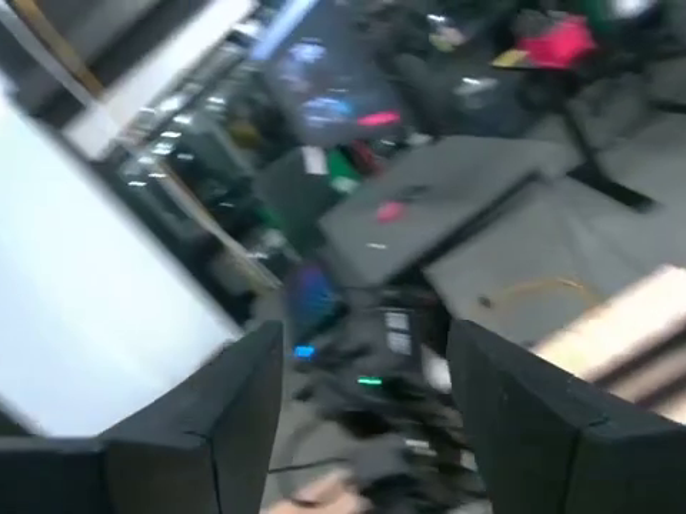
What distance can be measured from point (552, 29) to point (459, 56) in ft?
5.14

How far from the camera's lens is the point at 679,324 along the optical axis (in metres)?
0.59

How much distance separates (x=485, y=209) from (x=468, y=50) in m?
2.87

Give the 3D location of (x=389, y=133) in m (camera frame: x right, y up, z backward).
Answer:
(0.090, 0.243, -0.916)

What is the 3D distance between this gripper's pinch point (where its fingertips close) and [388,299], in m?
0.57

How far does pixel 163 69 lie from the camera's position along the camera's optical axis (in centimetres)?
329.2

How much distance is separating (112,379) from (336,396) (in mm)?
3261

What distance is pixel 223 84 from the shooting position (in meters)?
3.39

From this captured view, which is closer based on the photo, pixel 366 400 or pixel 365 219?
pixel 366 400

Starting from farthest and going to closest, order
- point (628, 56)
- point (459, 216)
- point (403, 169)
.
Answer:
point (628, 56) → point (403, 169) → point (459, 216)

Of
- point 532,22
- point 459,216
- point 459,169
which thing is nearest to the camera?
point 459,216

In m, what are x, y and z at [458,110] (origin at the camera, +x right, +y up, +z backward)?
(0.847, 1.085, -3.463)

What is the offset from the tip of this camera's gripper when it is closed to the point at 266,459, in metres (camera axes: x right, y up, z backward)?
(-0.020, -0.019, 0.023)

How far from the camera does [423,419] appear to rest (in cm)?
50.5

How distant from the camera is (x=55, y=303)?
3.00 m

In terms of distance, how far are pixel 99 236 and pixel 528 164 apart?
122.03 inches

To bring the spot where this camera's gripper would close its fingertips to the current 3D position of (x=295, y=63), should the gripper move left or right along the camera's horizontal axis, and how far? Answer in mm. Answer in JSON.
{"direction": "left", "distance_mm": 119}

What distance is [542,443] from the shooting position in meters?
0.07

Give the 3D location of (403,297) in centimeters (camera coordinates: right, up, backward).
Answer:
(8.8, -6.0, -68.5)

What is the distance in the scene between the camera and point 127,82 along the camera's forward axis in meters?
3.25

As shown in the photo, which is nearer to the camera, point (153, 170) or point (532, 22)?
point (532, 22)

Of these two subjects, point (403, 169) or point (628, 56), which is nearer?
point (403, 169)

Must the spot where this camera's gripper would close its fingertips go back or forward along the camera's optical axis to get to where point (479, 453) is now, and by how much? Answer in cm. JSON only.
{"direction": "back", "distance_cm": 2.1}

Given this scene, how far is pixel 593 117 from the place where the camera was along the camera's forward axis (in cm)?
311.5

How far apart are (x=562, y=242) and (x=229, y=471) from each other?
8.315 ft

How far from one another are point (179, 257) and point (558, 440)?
3.75m

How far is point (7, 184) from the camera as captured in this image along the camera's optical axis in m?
2.88
